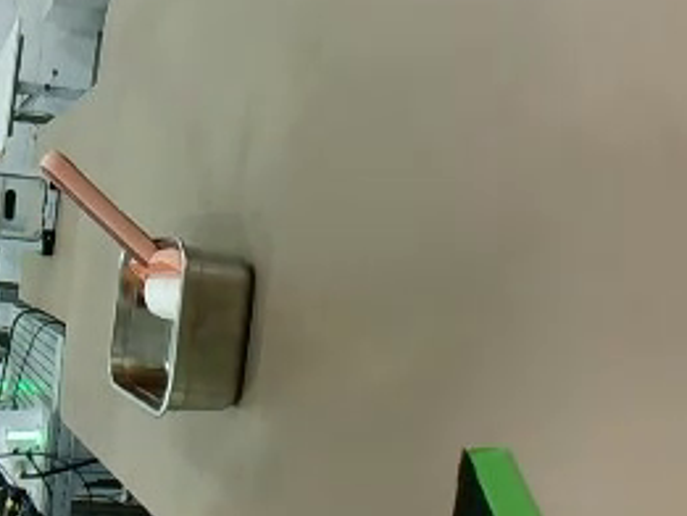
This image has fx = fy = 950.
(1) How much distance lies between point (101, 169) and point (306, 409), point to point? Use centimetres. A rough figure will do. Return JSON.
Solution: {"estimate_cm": 69}
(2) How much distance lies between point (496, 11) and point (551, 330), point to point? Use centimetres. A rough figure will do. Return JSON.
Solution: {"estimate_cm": 16}
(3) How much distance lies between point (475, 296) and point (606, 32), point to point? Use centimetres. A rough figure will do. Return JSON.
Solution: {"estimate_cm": 13}
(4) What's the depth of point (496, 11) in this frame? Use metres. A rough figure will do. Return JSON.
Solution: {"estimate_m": 0.44}
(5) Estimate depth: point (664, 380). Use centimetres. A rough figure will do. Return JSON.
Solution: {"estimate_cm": 32}
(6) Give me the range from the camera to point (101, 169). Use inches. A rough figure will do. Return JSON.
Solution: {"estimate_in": 46}
